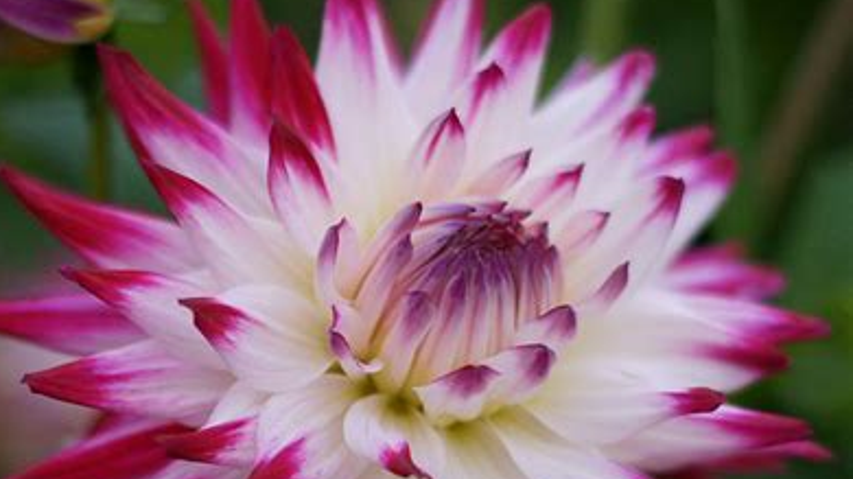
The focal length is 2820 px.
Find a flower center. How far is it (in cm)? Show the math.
Pixel: (458, 287)
Edges: (372, 344), (545, 226)
Size in the image = sqrt((545 - 372)^2 + (344 - 226)^2) = 209 px
Real size: about 2.7 cm
Distance = focal length * real size / size in the image = 2820 * 2.7 / 209 = 36.4 cm
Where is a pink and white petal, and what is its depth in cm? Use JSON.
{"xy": [364, 97], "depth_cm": 37.9}
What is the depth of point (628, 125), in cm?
38.6
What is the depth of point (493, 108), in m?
0.380
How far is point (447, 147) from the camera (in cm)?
37.1
